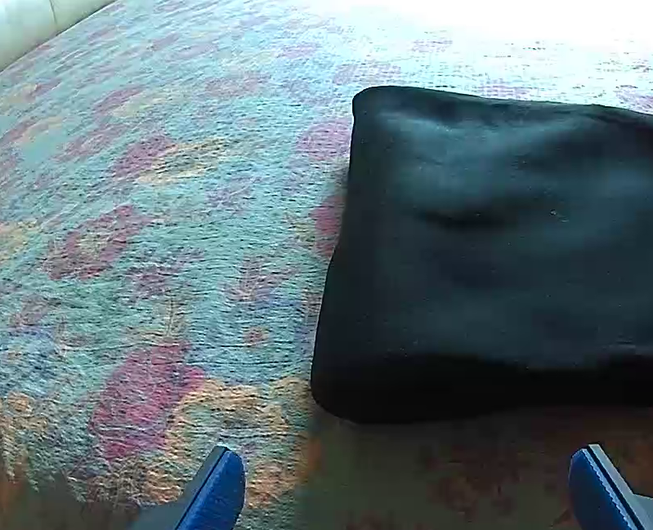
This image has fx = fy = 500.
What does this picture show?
A folded black fabric item lies on a colorful patterned cover, with the two blue tips of a gripper at the bottom edge.
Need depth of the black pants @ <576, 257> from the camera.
approx. 20.3 centimetres
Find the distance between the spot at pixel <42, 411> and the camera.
approx. 22.7 centimetres
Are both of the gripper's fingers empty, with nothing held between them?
Yes, the gripper isn't holding anything.
